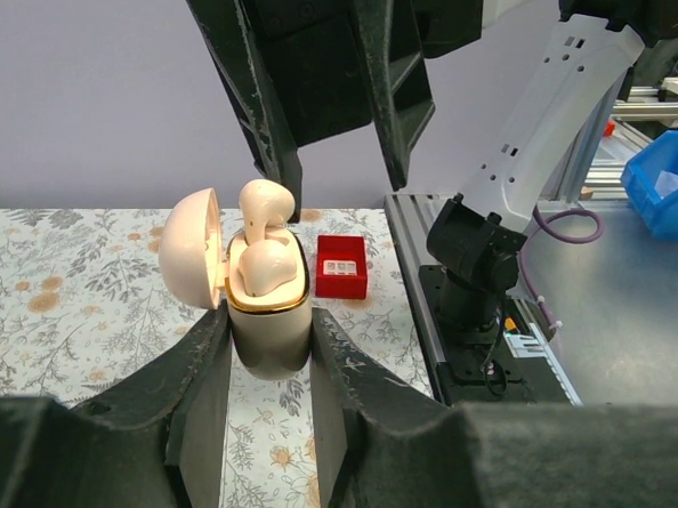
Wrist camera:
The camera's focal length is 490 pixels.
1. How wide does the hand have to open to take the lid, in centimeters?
1.5 cm
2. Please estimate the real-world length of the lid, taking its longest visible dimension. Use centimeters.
2.9 cm
